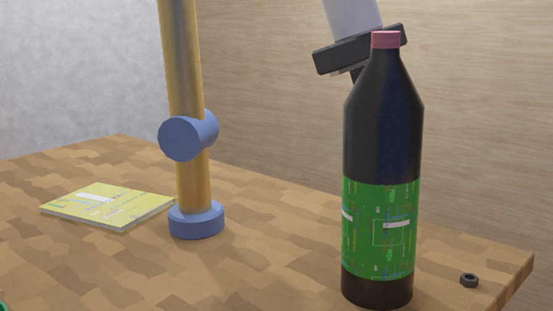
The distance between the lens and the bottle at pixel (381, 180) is 53.0 centimeters.
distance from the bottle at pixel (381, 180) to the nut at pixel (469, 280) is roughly 19.8 centimeters
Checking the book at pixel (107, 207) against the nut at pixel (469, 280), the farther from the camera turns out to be the book.
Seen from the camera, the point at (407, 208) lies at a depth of 54.6 centimeters.
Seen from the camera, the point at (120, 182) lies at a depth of 101.3 centimeters.
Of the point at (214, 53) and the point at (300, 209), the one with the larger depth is the point at (214, 53).
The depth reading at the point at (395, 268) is 56.3 centimeters.
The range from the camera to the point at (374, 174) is 53.0 centimeters.
